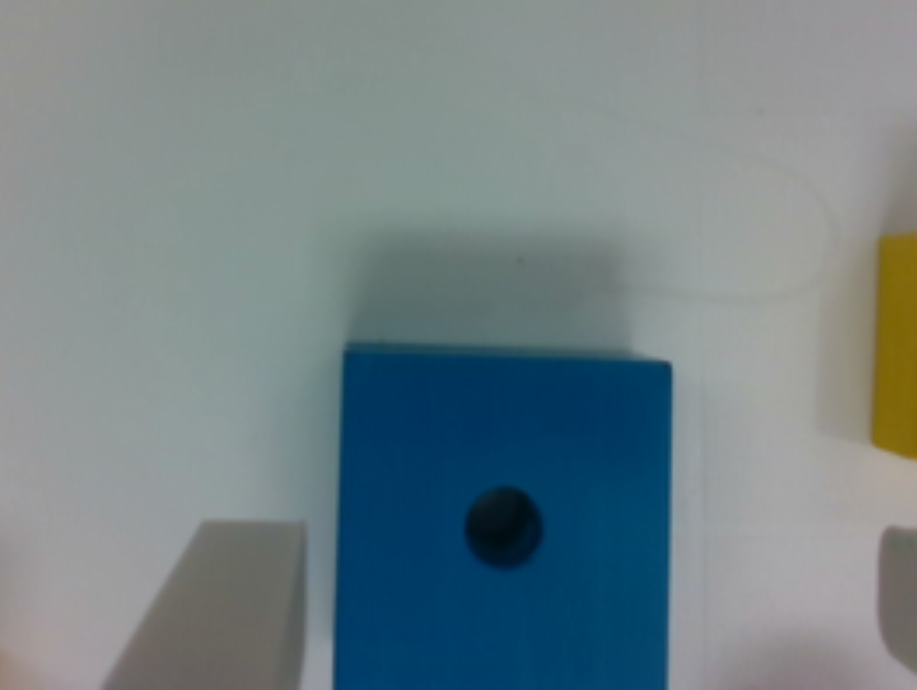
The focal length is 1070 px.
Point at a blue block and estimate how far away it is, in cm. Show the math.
Location: (551, 597)
Endpoints: (341, 518), (670, 518)
Apparent span = 670 - 341 = 329 px
True span ≈ 6.8 cm
Distance = focal length × true span / apparent span = 1070 × 6.8 / 329 = 22.1 cm
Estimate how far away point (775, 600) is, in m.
0.25
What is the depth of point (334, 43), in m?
0.25
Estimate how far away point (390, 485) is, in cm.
22.3
